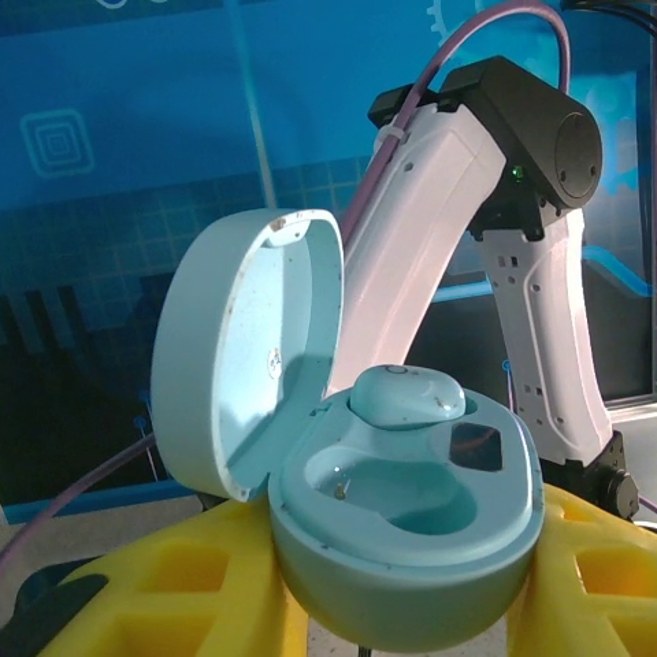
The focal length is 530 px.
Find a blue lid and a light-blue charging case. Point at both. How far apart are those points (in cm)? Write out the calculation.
Blue lid: at (223, 293), depth ≈ 7.9 cm
Light-blue charging case: at (405, 550), depth ≈ 6.6 cm
Difference in the image plane ≈ 4.3 cm
Depth difference = 7.9 - 6.6 = 1.3 cm
Total distance = √(difference in the image plane² + depth difference²) = √(4.3² + 1.3²) = 4.5 cm
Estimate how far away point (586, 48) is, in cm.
66.7
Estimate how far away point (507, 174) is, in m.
0.326
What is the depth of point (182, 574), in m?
0.072
